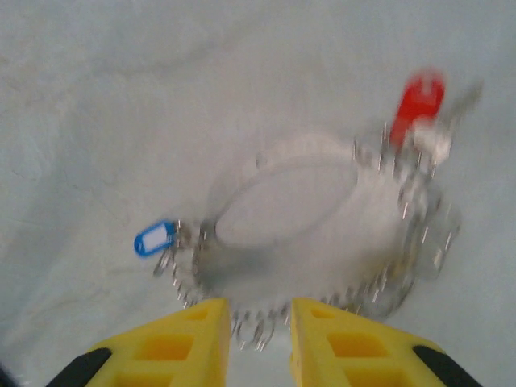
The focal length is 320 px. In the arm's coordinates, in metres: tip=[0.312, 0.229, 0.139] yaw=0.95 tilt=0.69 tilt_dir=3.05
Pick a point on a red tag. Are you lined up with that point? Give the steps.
Red tag: pixel (423, 96)
Going straight down, the gripper lands at: (332, 268)
Gap right in the image ≈ 0.060 m
Gap up in the image ≈ 0.103 m
Image right, in the arm's axes = (cos(yaw), sin(yaw)) = (cos(0.95), sin(0.95)) = (0.582, 0.813)
Image up, in the arm's axes = (-sin(yaw), cos(yaw)) = (-0.813, 0.582)
Move = gap right · image right + gap up · image up = 0.060 · (0.582, 0.813) + 0.103 · (-0.813, 0.582) = (-0.049, 0.109) m
New position = tip + move = (0.312, 0.229) + (-0.049, 0.109) = (0.263, 0.338) m
Length of the move = √((-0.049)² + 0.109²) = 0.120 m
Lined up (within 0.02 m)? 0.120 ≥ 0.02, so no
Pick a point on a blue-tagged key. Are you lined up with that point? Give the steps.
Blue-tagged key: pixel (156, 237)
Going straight down, the gripper lands at: (332, 268)
Gap right in the image ≈ -0.148 m
Gap up in the image ≈ 0.021 m
Image right, in the arm's axes = (cos(yaw), sin(yaw)) = (cos(0.95), sin(0.95)) = (0.582, 0.813)
Image up, in the arm's axes = (-sin(yaw), cos(yaw)) = (-0.813, 0.582)
Move = gap right · image right + gap up · image up = -0.148 · (0.582, 0.813) + 0.021 · (-0.813, 0.582) = (-0.103, -0.108) m
New position = tip + move = (0.312, 0.229) + (-0.103, -0.108) = (0.209, 0.121) m
Length of the move = √((-0.103)² + (-0.108)²) = 0.149 m
Lined up (within 0.02 m)? 0.149 ≥ 0.02, so no
